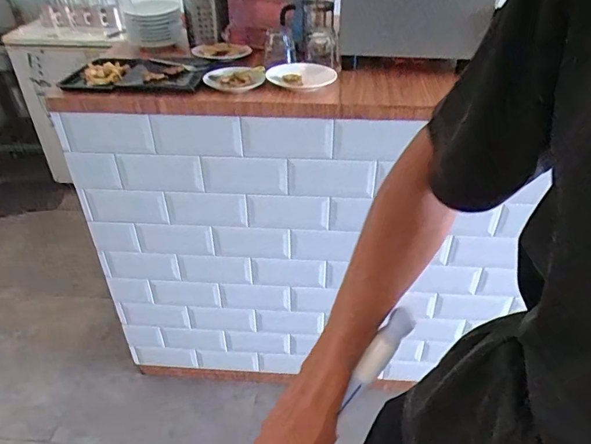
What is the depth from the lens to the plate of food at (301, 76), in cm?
103.6
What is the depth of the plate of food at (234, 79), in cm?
103.5
